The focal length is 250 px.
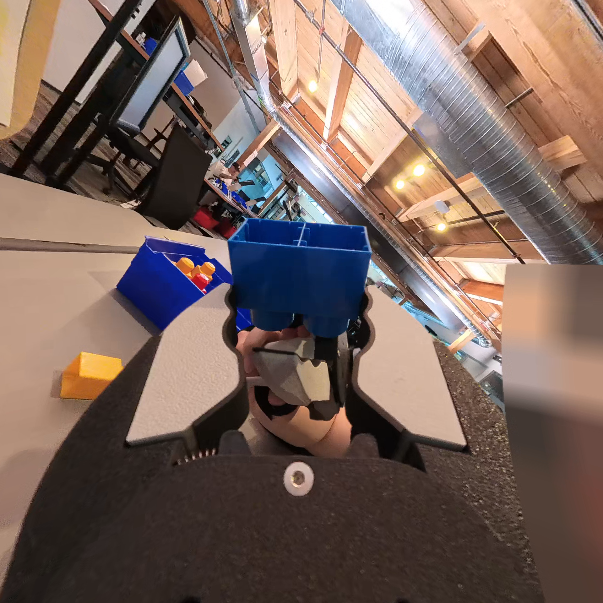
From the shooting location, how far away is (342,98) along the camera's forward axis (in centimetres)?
426.7

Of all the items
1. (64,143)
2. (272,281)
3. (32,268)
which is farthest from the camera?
(64,143)

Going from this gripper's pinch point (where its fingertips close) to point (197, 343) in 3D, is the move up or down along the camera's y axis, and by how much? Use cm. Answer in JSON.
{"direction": "down", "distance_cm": 2.2}

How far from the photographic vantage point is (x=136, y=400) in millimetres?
67

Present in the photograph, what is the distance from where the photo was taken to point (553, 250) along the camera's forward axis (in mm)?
2315

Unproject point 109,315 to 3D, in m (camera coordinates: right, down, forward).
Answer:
(-0.272, 0.019, 0.358)

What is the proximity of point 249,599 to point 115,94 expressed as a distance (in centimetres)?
274.1

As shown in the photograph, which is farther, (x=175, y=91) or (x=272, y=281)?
(x=175, y=91)

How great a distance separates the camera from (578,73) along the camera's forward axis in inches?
61.95

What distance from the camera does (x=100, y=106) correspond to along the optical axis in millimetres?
1842

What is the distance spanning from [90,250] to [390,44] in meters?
2.682

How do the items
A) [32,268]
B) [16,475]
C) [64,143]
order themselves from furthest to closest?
[64,143], [32,268], [16,475]

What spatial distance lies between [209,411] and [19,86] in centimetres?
36.1

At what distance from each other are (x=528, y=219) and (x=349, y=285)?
3.008m

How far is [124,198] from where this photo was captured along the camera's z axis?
2737mm

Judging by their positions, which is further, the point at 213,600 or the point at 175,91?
the point at 175,91

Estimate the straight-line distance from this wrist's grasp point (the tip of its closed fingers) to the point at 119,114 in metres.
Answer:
0.865

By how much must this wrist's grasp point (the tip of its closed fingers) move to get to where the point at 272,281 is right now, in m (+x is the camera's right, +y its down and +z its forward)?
(-0.013, -0.002, -0.022)

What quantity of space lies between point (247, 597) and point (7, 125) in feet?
1.249

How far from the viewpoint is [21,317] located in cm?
26.4

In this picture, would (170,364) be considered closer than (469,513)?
No

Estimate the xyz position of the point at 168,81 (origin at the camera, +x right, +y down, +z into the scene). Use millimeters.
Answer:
(-429, -711, 817)

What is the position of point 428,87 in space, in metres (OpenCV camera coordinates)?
(1.014, -1.704, 2.014)

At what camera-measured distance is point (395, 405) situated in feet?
0.223

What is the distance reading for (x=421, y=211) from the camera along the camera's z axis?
15.323 feet

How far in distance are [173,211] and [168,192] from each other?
146 mm

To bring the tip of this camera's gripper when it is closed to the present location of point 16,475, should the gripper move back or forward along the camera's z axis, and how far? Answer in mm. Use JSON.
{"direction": "forward", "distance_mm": 35}
